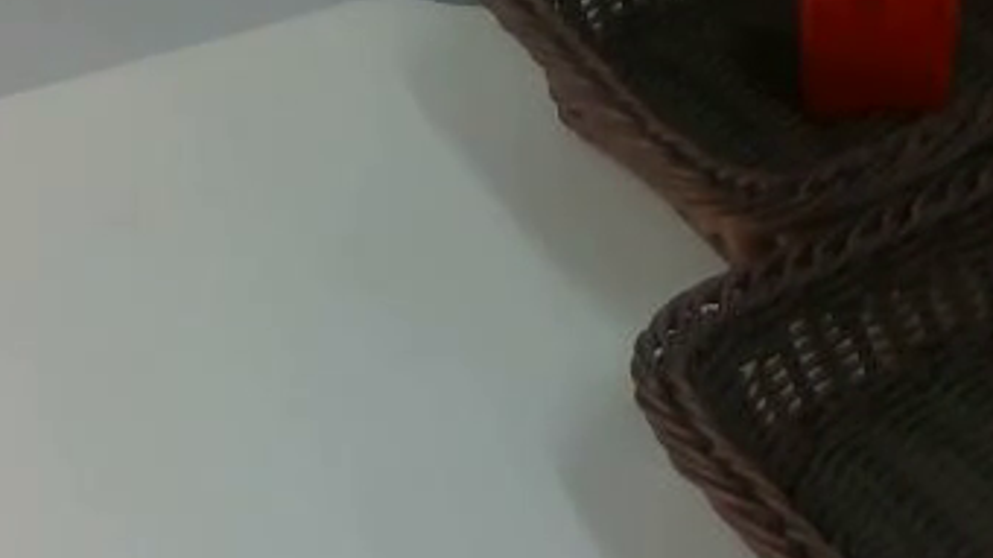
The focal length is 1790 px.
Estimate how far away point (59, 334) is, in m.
0.61
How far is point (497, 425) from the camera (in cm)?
57.0
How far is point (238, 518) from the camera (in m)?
0.55
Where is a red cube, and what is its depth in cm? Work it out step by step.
Location: (880, 4)
Opposite edges: (798, 11), (956, 11)
Apparent size = 956 - 798 = 158 px
True size ≈ 5.1 cm
Distance from the camera = focal length · true size / apparent size = 1790 · 5.1 / 158 = 57.8 cm
